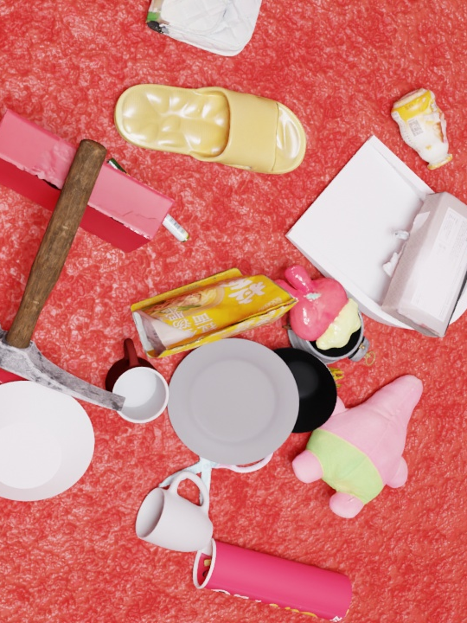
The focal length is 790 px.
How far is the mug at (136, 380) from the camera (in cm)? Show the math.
Edge pixels: (114, 363), (159, 416)
Real size across the line of sight ≈ 9.1 cm
Size in the image = √((159 − 114)² + (416 − 363)²) = 70 px
Depth = focal length × real size ÷ size in the image = 790 × 9.1 ÷ 70 = 102.7 cm
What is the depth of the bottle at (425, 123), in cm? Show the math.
Edge pixels: (407, 93), (442, 165)
Real size across the line of sight ≈ 11.2 cm
Size in the image = √((442 − 407)² + (165 − 93)²) = 80 px
Depth = focal length × real size ÷ size in the image = 790 × 11.2 ÷ 80 = 110.6 cm
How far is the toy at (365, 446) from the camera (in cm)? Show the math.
Edge pixels: (423, 388), (329, 501)
Real size across the line of sight ≈ 20.7 cm
Size in the image = √((423 − 329)² + (501 − 388)²) = 147 px
Depth = focal length × real size ÷ size in the image = 790 × 20.7 ÷ 147 = 111.2 cm
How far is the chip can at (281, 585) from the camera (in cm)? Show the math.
Edge pixels: (194, 561), (350, 599)
Real size across the line of sight ≈ 22.8 cm
Size in the image = √((350 − 194)² + (599 − 561)²) = 161 px
Depth = focal length × real size ÷ size in the image = 790 × 22.8 ÷ 161 = 111.9 cm
